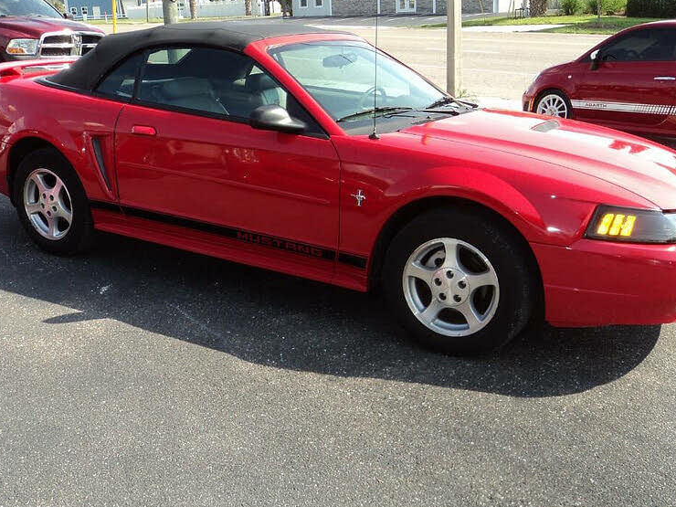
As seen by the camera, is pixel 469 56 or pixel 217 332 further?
pixel 469 56

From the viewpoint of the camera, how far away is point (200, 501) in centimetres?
273

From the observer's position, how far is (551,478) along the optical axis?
9.45 ft

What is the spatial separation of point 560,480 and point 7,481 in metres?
2.03

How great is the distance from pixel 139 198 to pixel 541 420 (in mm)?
2703

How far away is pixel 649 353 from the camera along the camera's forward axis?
387 cm

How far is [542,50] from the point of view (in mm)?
22401

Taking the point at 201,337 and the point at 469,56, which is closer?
the point at 201,337

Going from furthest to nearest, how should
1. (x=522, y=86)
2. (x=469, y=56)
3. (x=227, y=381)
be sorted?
(x=469, y=56)
(x=522, y=86)
(x=227, y=381)

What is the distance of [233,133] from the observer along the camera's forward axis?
421 centimetres

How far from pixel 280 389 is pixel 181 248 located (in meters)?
1.41

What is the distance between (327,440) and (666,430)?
1385mm

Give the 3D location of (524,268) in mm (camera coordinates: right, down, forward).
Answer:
(850, 66, 3534)

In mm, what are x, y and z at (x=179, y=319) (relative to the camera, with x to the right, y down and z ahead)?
(-881, 365, 4284)

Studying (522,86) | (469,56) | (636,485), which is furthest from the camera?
(469,56)

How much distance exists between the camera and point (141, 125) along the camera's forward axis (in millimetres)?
4545

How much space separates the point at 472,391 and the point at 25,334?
236 cm

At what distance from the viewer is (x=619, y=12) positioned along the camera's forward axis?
1635 inches

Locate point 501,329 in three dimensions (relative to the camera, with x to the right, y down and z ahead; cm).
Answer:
(76, 35, 363)

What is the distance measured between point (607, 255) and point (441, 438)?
1.08m

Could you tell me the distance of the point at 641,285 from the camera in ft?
11.1

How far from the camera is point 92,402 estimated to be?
341 cm

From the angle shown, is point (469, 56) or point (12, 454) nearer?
point (12, 454)
